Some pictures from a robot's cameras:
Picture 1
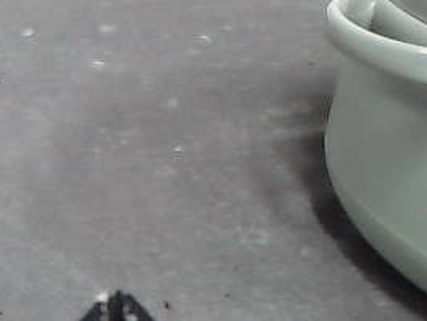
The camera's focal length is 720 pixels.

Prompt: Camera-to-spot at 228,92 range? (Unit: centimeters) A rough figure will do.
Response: I'd say 50 cm.

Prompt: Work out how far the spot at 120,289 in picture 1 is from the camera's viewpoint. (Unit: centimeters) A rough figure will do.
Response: Looks like 31 cm.

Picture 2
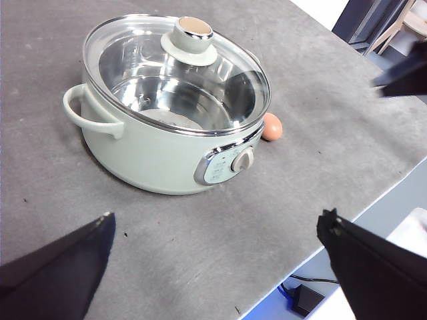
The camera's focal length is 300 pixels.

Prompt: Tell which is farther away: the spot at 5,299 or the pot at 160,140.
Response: The more distant is the pot at 160,140.

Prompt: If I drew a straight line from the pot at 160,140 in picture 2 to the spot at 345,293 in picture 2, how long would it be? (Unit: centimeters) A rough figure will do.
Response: Somewhere around 25 cm.

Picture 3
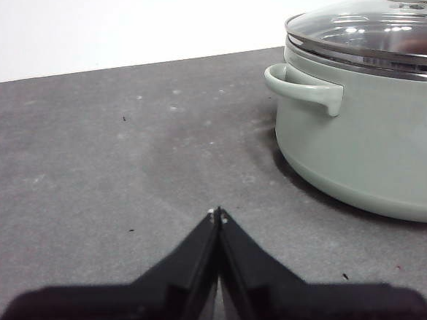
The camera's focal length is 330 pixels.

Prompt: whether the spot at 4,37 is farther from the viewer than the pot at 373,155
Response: yes

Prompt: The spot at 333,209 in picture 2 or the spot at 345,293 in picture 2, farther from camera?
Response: The spot at 333,209 in picture 2, I'd say.

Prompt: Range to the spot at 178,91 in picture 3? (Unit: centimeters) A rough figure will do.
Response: The depth is 58 cm.

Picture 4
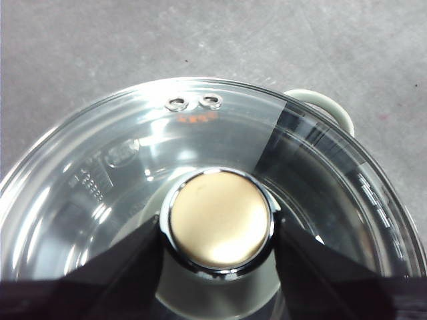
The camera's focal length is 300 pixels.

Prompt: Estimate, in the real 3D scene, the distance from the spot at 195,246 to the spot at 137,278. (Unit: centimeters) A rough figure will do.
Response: Estimated: 2 cm.

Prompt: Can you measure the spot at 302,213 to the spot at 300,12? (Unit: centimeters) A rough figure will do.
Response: Roughly 39 cm in a straight line.

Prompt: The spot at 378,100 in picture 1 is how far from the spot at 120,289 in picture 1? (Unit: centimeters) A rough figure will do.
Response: approx 13 cm

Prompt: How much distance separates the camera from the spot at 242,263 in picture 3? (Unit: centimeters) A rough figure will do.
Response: Roughly 9 cm.

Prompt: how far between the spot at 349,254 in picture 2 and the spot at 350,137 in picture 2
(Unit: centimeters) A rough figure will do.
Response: approx 60 cm

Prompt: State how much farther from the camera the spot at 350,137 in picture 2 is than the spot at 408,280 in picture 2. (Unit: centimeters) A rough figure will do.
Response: Something like 57 cm.

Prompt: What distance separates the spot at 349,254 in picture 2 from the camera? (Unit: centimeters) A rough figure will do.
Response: Looks like 11 cm.

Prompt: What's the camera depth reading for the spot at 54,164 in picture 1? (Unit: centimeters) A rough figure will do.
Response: 40 cm from the camera.

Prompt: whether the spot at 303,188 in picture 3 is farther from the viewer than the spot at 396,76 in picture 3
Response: yes

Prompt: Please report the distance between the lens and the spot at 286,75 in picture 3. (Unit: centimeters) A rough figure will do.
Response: I'd say 29 cm.

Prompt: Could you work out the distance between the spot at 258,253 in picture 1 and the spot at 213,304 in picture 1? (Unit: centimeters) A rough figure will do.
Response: ~4 cm

